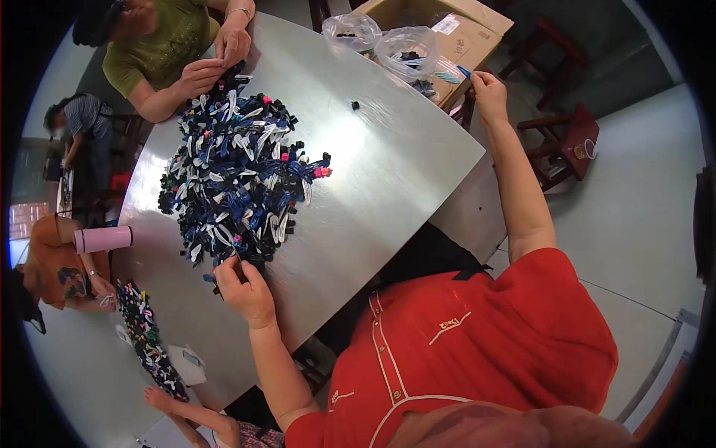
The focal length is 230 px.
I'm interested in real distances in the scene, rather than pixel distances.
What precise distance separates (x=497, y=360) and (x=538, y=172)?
1.060m

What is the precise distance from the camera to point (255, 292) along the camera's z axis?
31.8cm

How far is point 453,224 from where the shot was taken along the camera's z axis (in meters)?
1.037

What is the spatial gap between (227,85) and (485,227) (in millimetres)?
1198

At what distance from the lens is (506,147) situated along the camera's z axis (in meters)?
0.308

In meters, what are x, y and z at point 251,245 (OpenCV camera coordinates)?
(-0.185, 0.031, 0.347)

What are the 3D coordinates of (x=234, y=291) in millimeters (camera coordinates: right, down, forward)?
(-197, 100, 301)

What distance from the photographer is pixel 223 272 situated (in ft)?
0.988

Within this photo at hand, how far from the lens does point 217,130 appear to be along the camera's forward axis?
1.059 feet

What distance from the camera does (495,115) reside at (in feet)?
1.018

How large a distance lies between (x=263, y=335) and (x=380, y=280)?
283 mm

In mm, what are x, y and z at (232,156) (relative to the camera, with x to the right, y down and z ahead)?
(-203, -109, 303)

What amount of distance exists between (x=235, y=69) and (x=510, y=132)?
1.811 ft

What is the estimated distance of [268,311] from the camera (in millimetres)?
329

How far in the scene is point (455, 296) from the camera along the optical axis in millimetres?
264

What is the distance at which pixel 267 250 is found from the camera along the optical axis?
352 millimetres
